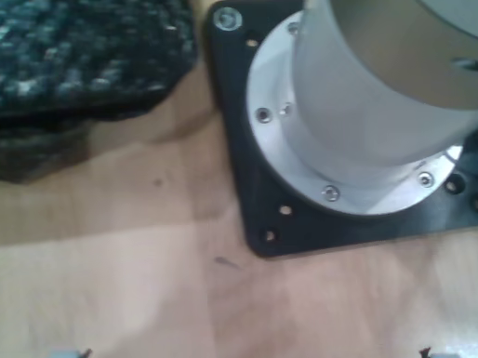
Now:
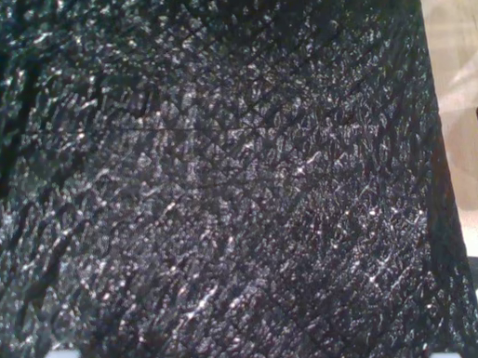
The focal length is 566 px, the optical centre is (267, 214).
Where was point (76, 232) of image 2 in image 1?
out of view
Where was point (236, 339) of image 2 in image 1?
out of view
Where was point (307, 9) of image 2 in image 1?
out of view
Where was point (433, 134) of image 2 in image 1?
out of view
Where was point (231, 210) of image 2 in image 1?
out of view
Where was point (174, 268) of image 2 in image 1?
out of view
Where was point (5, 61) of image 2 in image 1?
out of view
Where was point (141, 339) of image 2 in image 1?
out of view
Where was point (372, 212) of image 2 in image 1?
out of view
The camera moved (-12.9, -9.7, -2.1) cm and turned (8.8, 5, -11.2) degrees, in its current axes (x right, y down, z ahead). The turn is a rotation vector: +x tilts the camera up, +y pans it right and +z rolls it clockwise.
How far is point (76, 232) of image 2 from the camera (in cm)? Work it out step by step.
In image 1: out of view, so can't triangulate
Estimated depth ≈ 20.3 cm
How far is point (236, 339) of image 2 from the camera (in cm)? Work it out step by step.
In image 1: out of view, so can't triangulate
Estimated depth ≈ 20.7 cm
